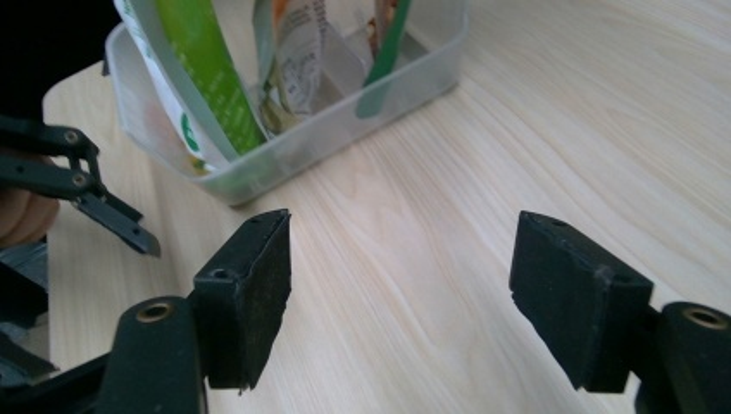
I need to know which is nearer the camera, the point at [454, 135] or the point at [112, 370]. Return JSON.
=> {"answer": "point at [112, 370]"}
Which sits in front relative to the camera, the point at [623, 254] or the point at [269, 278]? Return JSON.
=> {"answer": "point at [269, 278]"}
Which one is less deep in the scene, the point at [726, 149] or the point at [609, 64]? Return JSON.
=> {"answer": "point at [726, 149]"}
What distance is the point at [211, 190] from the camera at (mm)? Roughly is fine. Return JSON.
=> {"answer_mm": 255}
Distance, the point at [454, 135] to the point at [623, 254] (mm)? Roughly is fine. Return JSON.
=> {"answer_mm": 132}
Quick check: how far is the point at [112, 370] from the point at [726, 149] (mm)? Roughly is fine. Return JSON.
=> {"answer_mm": 317}
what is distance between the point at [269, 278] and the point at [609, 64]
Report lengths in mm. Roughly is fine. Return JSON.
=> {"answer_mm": 311}
